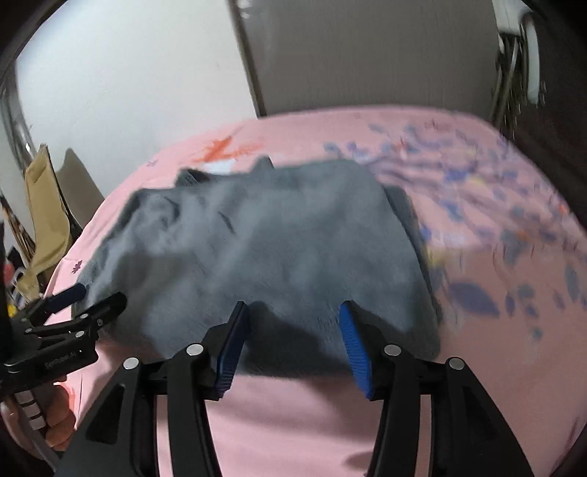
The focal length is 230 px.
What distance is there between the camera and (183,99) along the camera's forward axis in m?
0.534

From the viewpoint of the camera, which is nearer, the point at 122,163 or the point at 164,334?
the point at 164,334

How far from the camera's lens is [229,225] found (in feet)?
0.613

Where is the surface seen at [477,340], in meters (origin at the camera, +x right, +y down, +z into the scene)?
(0.129, 0.065, 0.111)

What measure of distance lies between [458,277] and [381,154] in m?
0.222

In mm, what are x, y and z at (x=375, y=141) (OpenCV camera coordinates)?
(136, -183, 337)

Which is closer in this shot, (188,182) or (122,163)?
(188,182)

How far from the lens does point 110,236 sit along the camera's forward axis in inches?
8.58

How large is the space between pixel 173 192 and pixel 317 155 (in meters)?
0.217

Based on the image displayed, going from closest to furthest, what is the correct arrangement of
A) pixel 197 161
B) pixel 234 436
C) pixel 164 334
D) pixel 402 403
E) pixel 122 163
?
pixel 402 403
pixel 234 436
pixel 164 334
pixel 197 161
pixel 122 163

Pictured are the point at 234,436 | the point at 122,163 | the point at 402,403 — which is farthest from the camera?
the point at 122,163

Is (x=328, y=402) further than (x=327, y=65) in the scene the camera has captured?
No

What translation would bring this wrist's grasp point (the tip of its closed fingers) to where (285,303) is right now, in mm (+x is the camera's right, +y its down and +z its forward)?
(-7, -4, 1)

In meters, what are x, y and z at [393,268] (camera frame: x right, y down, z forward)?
(0.061, 0.013, 0.132)

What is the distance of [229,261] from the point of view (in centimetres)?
15.8

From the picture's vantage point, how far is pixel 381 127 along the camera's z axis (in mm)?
380

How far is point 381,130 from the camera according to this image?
0.369 m

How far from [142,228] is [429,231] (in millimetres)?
303

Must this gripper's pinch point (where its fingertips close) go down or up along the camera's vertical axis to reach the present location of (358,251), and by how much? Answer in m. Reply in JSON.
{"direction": "up", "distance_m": 0.035}

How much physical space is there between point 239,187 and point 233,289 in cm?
12.6

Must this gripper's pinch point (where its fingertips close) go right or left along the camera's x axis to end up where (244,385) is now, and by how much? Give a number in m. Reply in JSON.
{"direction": "left", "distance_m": 0.035}

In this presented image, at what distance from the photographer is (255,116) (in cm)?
57.7

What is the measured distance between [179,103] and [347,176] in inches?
26.59

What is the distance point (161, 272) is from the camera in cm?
16.3

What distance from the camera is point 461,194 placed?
21.3 cm

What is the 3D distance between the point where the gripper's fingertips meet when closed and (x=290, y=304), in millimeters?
5
